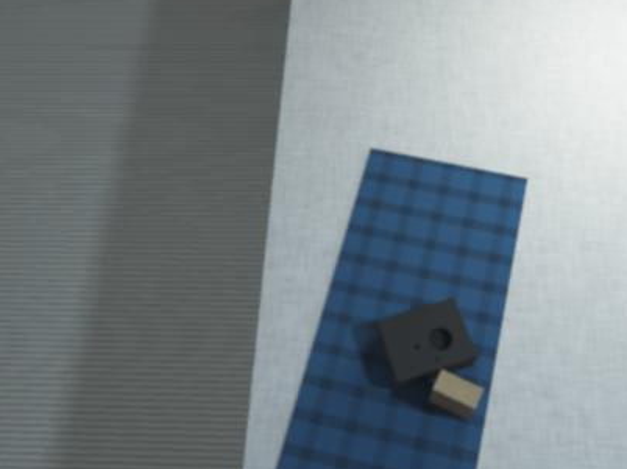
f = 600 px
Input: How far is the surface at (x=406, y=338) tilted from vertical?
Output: 89 degrees
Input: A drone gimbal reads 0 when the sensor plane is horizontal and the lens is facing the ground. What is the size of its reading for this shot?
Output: 27 degrees
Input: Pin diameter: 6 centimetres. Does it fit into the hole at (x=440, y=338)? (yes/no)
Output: no
